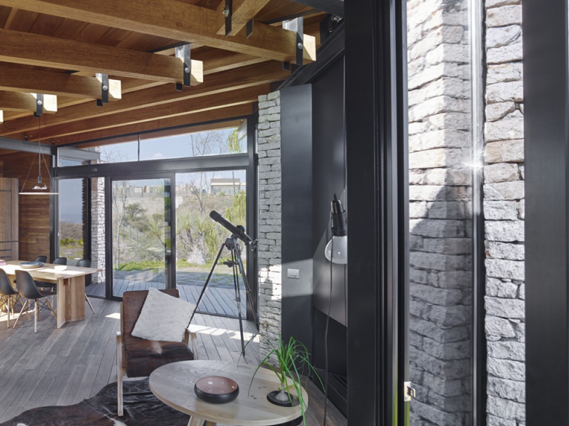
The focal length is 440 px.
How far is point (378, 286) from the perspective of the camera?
154 centimetres

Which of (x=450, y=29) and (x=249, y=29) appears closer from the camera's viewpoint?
(x=450, y=29)

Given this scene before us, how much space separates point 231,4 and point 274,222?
10.3 feet

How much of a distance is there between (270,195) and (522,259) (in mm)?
3792

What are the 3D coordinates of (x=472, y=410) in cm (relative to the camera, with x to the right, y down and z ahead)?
(64, 68, 148)

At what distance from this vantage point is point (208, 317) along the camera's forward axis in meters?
6.85

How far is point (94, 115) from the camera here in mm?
5415

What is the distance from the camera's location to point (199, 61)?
12.1ft

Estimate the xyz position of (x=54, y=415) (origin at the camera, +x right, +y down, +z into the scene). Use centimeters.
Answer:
(-183, 161, 339)

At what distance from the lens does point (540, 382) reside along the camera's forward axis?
1006 mm

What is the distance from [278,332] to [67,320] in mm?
3783

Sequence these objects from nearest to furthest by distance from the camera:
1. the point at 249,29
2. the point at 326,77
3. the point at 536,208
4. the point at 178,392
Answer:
the point at 536,208 → the point at 249,29 → the point at 178,392 → the point at 326,77

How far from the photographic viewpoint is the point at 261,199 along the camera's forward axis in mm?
5199

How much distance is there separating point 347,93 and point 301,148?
2.91m

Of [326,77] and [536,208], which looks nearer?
[536,208]

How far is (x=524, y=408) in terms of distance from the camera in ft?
4.21

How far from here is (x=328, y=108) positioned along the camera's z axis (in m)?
4.09

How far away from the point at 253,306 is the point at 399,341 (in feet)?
11.8

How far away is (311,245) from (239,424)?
239cm

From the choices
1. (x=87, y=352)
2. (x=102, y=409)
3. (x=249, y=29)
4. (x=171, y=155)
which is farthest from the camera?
(x=171, y=155)

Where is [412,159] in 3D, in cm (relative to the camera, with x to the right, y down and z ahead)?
(45, -19, 160)

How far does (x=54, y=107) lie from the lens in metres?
4.45

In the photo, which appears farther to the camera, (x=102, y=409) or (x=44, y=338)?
(x=44, y=338)
